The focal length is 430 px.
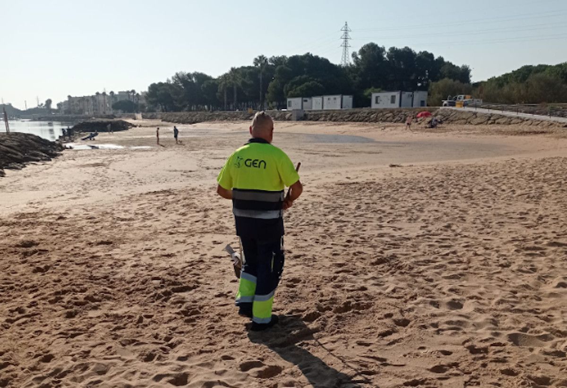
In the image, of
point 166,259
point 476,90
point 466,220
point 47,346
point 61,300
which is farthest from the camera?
point 476,90

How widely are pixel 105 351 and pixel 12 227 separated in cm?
564

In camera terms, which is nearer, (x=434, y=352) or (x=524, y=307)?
(x=434, y=352)

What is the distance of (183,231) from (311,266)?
2755mm

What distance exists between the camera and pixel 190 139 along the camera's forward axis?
36.4 m

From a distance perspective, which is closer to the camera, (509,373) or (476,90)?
(509,373)

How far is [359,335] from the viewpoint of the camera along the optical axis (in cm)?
370

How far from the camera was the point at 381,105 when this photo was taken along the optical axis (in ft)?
210

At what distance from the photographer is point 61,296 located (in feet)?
15.2

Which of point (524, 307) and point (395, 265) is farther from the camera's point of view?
point (395, 265)

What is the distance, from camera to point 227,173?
12.4 feet

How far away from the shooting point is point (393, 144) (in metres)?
27.7

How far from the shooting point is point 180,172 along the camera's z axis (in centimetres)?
1639

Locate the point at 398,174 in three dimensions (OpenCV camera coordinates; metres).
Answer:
(3.55, -0.61, 13.32)

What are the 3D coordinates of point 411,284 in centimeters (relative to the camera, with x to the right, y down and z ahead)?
(141, 100, 474)

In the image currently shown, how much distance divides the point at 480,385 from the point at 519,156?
1701cm

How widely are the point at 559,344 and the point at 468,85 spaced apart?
68348 mm

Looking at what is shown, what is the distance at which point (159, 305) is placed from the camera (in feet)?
14.6

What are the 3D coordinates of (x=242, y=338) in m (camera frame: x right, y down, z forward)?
(-0.36, 1.25, 3.72)

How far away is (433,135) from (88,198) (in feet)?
87.0

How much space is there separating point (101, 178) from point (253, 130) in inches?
501

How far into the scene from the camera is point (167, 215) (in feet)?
28.0

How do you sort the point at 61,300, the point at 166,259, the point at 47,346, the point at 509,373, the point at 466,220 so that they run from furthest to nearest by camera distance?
1. the point at 466,220
2. the point at 166,259
3. the point at 61,300
4. the point at 47,346
5. the point at 509,373
